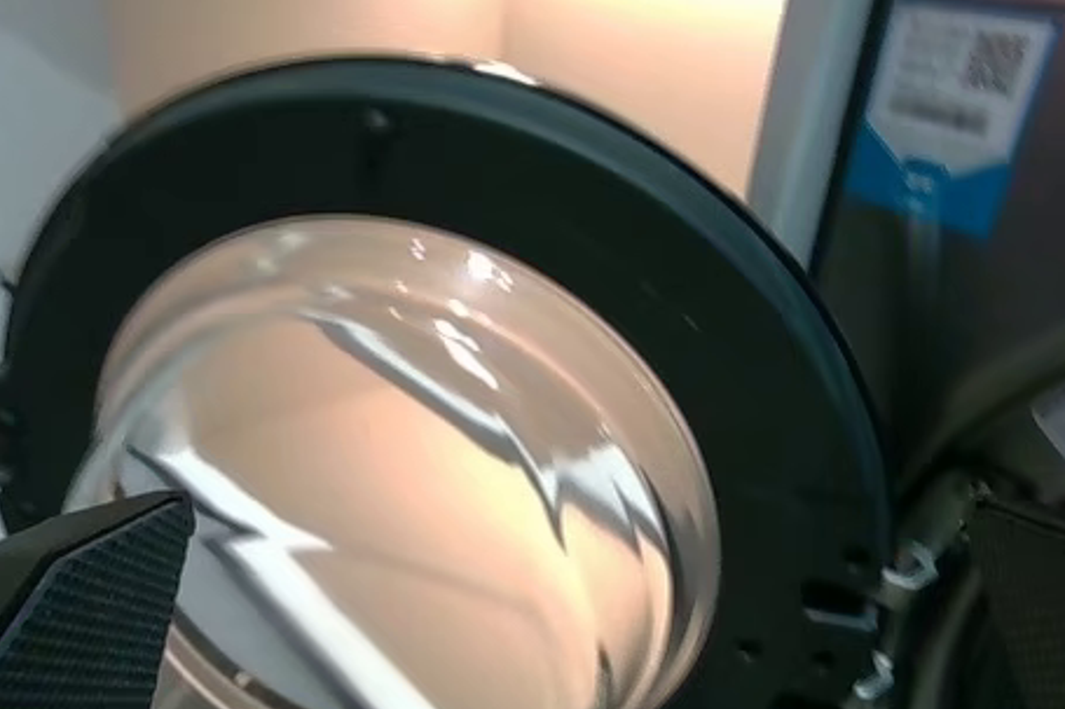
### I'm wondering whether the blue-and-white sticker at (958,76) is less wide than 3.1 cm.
No.

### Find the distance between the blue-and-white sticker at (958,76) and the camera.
I'd say 31.6 cm.

